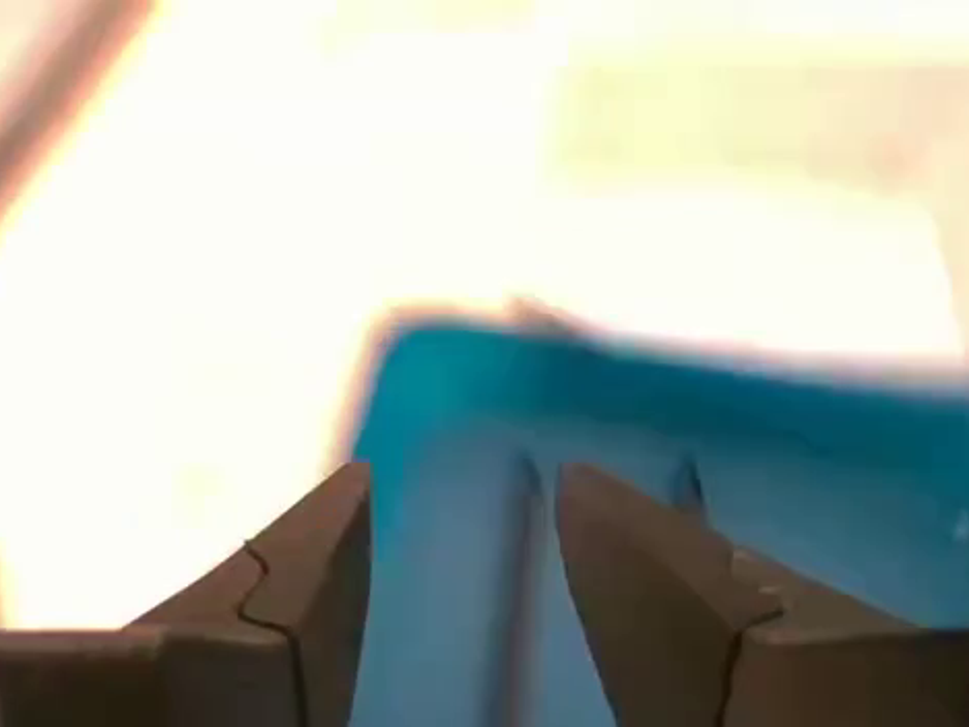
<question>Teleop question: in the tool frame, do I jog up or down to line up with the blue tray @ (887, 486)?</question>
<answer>down</answer>
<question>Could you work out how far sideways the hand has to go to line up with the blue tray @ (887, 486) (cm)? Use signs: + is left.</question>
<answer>-17.1</answer>
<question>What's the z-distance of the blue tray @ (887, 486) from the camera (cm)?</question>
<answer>25.1</answer>
